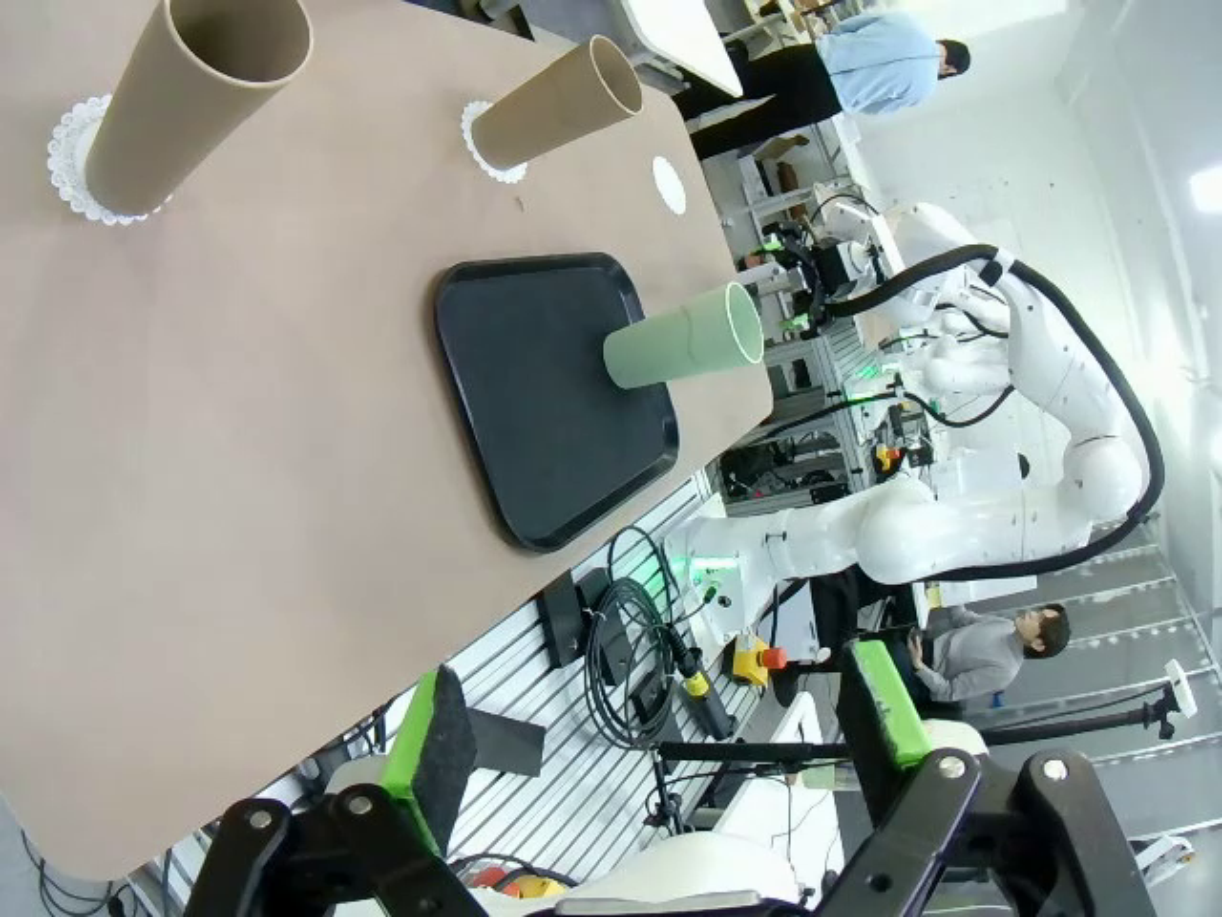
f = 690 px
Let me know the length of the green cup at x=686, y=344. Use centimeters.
Roughly 17.3 cm at its longest.

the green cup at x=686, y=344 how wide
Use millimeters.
Probably around 72 mm.

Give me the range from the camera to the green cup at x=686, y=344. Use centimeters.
That's 69.7 cm.

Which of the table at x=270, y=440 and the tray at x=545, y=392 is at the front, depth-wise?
The table is nearer.

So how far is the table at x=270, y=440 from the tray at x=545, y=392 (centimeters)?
My estimate is 29.7 cm.

